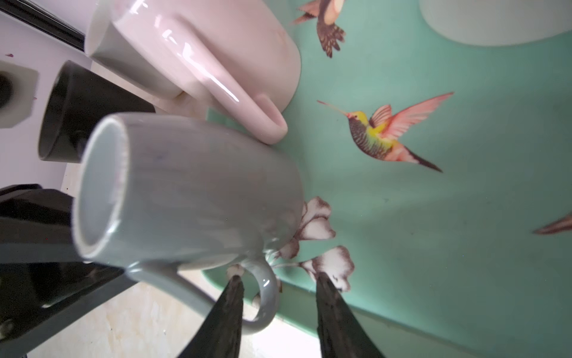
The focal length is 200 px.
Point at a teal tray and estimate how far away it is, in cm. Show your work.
Location: (457, 272)
Endpoints: (423, 20), (423, 332)
Size in pixels = 332 − 20 = 312 px
Real size ≈ 15.7 cm
Distance from the camera = focal length × real size ÷ size in pixels = 200 × 15.7 ÷ 312 = 10.1 cm
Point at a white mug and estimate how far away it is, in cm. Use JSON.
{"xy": [108, 49], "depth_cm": 19.1}
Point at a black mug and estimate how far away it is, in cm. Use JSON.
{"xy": [86, 97], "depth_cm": 16.8}
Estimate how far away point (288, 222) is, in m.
0.128
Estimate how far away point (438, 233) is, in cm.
9.9
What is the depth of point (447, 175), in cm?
10.0
